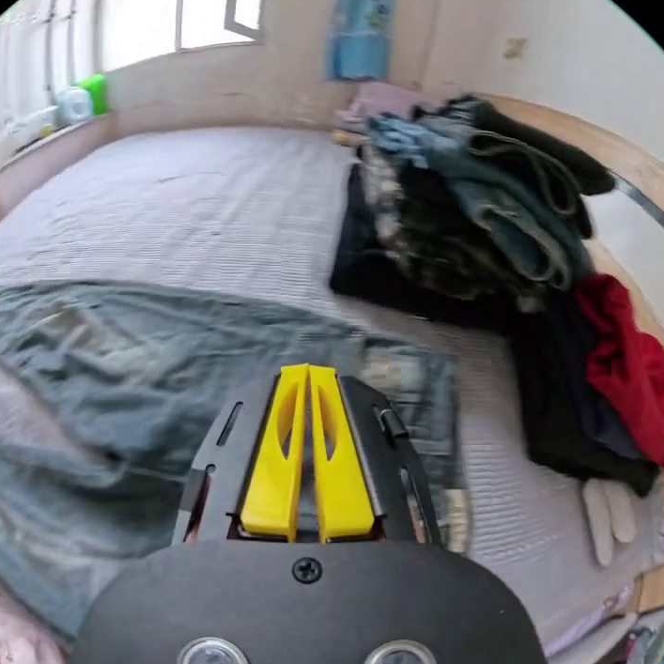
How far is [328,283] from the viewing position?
0.419 metres

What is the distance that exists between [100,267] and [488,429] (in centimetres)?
70.8

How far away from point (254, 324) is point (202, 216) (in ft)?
1.228

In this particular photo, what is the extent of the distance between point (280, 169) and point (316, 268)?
21.94 inches

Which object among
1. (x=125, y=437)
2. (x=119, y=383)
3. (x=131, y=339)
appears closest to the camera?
(x=125, y=437)

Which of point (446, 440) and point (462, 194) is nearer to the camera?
point (462, 194)

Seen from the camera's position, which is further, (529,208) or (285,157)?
(285,157)

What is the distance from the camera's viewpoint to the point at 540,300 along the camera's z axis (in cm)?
35.4

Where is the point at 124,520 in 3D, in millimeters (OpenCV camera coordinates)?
(-192, 169, 153)

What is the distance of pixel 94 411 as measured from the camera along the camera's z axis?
0.202 metres

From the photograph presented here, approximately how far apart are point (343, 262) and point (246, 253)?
18.7cm

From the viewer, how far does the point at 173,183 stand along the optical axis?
2.134 feet

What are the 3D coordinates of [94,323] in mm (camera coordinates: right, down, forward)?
(-340, -24, 284)

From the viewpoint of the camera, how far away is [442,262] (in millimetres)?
334

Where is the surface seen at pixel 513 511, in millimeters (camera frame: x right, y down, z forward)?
(225, 205, 225)

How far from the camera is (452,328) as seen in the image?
40.5cm

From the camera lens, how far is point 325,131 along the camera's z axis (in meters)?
1.339

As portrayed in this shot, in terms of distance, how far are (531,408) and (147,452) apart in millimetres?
457

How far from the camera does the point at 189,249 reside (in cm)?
44.2

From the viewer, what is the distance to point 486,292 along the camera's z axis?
1.178 ft

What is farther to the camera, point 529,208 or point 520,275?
point 520,275

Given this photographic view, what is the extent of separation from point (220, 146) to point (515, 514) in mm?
1447

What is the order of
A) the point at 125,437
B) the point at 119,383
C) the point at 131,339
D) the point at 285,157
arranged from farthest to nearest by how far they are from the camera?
1. the point at 285,157
2. the point at 131,339
3. the point at 119,383
4. the point at 125,437
